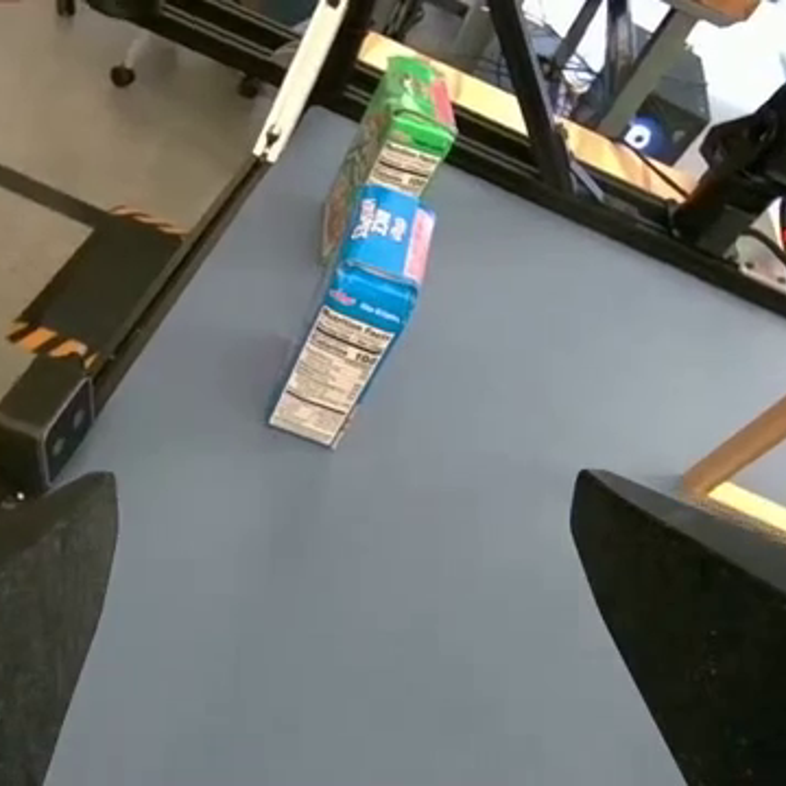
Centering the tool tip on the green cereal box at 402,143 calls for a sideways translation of 5.4 cm right.
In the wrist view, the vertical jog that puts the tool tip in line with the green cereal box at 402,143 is 4.8 cm up.
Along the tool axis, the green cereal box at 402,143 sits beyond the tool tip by 34.8 cm.
